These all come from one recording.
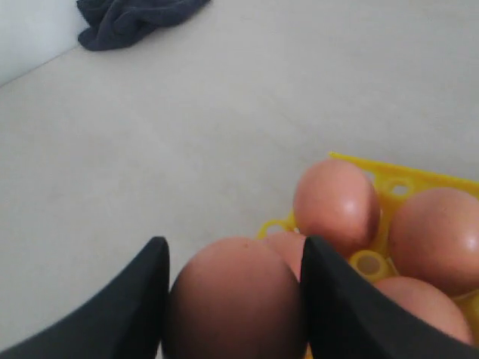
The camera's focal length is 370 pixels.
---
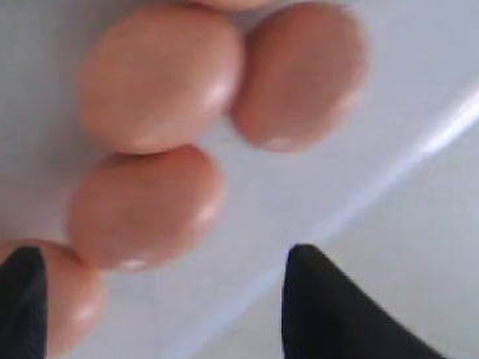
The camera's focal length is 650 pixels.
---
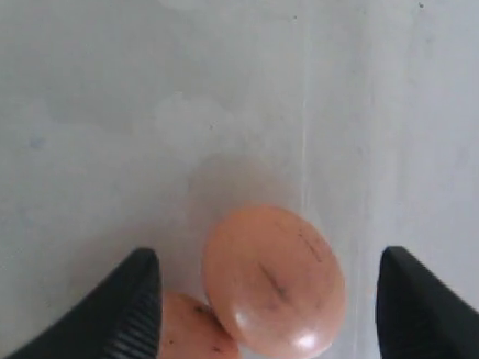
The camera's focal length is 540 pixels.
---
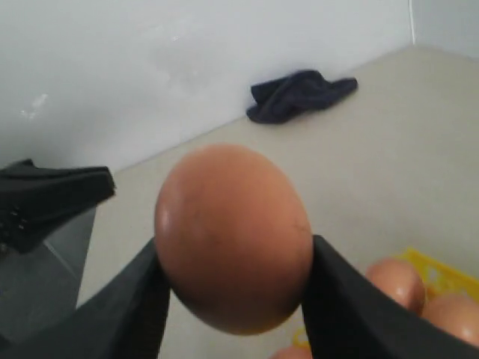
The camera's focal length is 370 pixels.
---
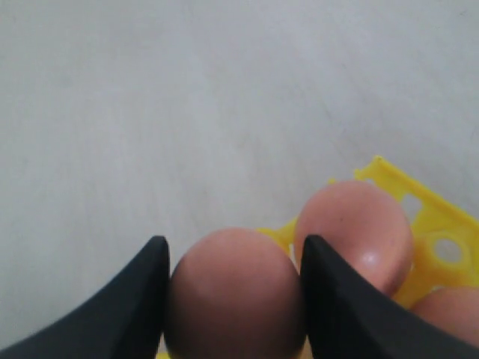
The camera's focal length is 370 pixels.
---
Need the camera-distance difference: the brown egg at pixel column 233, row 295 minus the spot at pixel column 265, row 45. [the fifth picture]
-21 cm
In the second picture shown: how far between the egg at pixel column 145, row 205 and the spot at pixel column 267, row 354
14 cm
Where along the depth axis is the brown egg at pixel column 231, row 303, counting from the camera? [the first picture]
9 cm
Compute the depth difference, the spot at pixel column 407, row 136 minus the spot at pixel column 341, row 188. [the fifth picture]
9 cm
